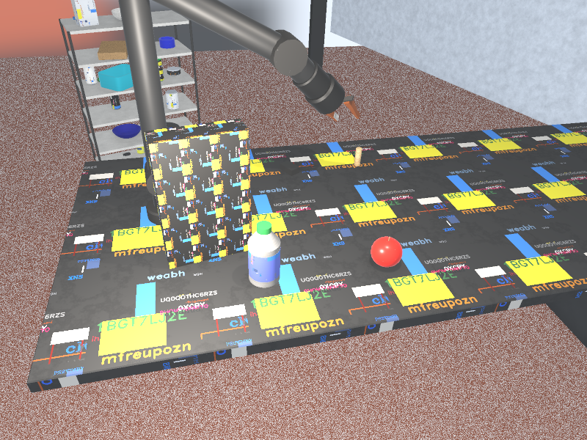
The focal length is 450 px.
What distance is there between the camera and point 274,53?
2.910ft

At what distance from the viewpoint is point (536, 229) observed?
3.718 ft

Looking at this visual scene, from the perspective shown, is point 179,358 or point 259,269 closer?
point 179,358

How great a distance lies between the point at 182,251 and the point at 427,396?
1.216m

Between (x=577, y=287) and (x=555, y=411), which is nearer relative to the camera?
(x=577, y=287)

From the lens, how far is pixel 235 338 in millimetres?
830

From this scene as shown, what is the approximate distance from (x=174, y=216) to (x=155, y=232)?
19.8 centimetres

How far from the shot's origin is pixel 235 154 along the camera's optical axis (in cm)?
87.9

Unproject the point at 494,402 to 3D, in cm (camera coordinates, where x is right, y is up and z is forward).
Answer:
(75.2, -68.6, 170.0)

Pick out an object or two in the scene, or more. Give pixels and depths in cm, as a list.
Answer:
- box (202, 189): 89.3 cm
- bottle (264, 256): 88.7 cm

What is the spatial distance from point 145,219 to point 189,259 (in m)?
0.212

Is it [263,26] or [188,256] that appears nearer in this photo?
[263,26]

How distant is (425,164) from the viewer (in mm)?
1389

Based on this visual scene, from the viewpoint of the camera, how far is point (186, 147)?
0.830 meters

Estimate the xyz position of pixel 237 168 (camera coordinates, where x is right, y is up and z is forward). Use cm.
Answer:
(-11.1, 10.2, 89.8)

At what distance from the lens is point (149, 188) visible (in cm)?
103.0

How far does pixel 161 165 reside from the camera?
831mm

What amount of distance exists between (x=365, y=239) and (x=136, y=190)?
62.1 centimetres
